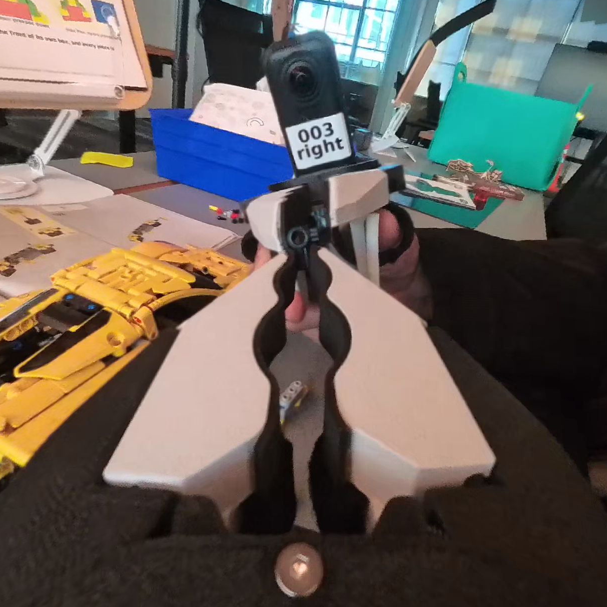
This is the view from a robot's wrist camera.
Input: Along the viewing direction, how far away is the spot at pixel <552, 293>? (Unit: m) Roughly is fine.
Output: 0.28 metres or so.
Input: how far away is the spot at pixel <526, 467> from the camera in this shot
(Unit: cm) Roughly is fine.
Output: Close to 7 centimetres.
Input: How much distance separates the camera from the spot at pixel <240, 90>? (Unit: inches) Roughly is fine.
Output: That's 27 inches.
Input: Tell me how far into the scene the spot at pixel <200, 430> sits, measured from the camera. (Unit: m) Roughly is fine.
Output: 0.07 metres from the camera.
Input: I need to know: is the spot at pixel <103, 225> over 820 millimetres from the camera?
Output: no
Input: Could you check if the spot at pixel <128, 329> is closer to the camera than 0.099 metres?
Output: no
